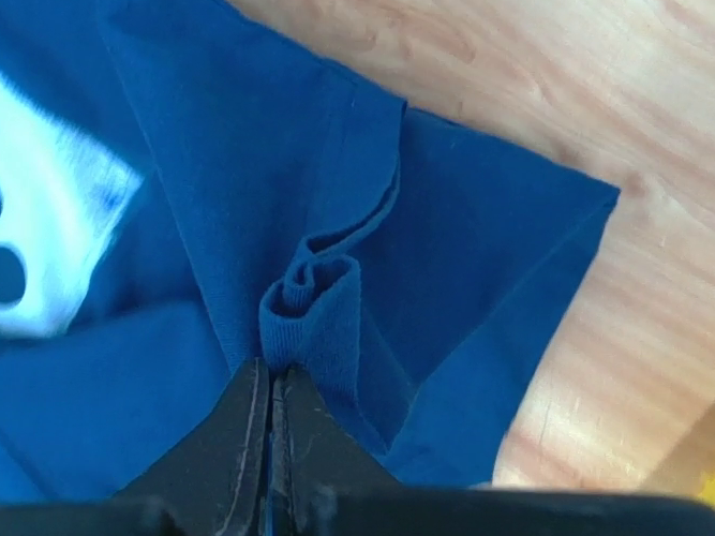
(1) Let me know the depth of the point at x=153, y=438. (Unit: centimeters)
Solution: 30.0 cm
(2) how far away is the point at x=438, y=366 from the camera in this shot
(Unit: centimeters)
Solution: 27.3 cm
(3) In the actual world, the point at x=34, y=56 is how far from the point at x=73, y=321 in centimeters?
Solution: 11.2 cm
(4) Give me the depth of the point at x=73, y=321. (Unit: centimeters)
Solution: 29.1 cm
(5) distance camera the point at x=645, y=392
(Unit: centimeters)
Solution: 30.1 cm
